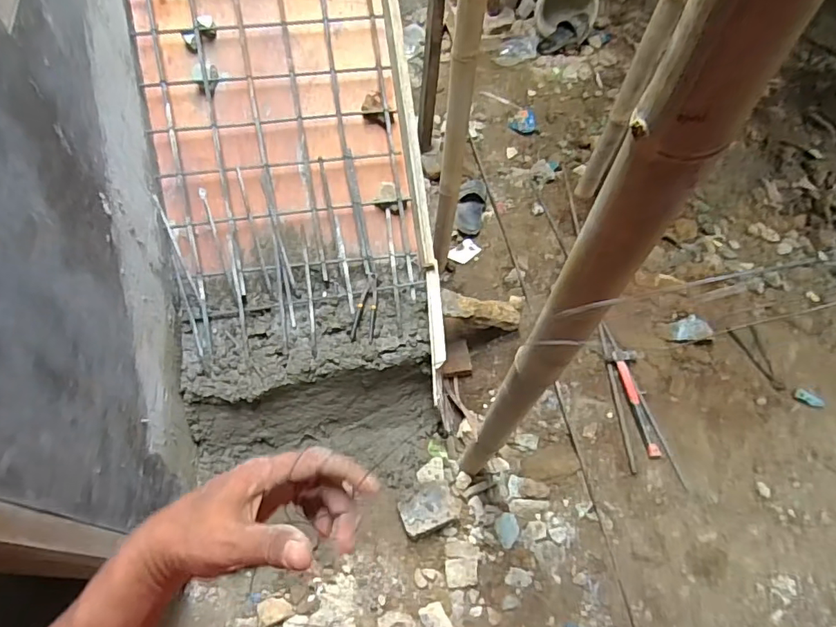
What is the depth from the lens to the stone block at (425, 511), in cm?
135.9
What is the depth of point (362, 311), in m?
1.458
